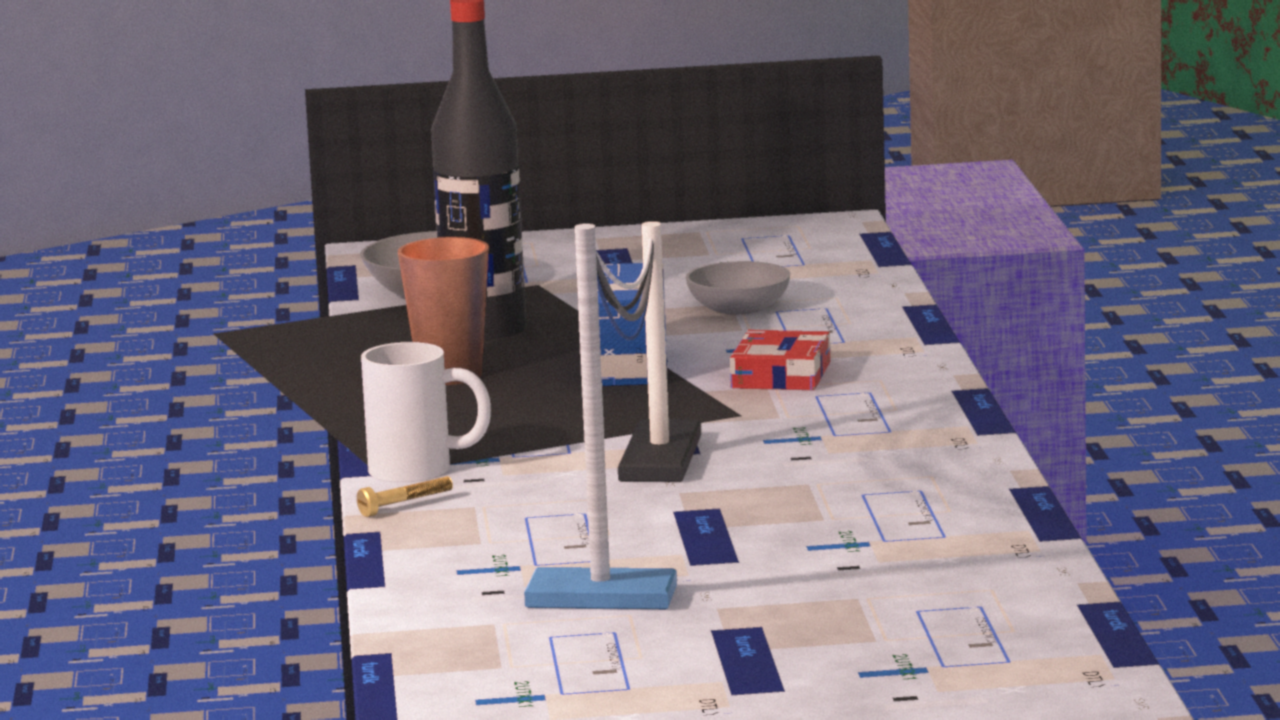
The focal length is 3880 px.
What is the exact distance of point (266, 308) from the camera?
6054 mm

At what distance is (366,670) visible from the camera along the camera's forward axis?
2.69m

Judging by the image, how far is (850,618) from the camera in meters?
2.75

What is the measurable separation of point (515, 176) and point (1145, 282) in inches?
106.72

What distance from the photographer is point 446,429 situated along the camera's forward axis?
3098 millimetres

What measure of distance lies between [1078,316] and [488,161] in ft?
4.03

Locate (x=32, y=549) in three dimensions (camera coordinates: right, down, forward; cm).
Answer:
(-78.4, 24.4, 500.1)

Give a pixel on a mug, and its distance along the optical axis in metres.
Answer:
(413, 411), 3.067 metres

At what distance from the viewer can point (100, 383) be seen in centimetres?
570.1

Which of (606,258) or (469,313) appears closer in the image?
(469,313)

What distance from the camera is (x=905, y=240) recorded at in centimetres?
448.8

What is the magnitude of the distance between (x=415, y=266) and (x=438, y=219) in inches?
6.33

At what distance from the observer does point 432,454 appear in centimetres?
308.5

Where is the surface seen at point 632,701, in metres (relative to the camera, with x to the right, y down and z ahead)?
(-0.005, 0.230, 2.615)

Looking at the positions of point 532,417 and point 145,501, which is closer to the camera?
point 532,417

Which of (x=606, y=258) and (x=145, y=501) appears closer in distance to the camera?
(x=606, y=258)

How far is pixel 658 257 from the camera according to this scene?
3.06 metres

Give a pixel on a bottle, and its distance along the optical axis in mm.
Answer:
[480,170], 3414 mm

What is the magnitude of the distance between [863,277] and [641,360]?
37.7 cm
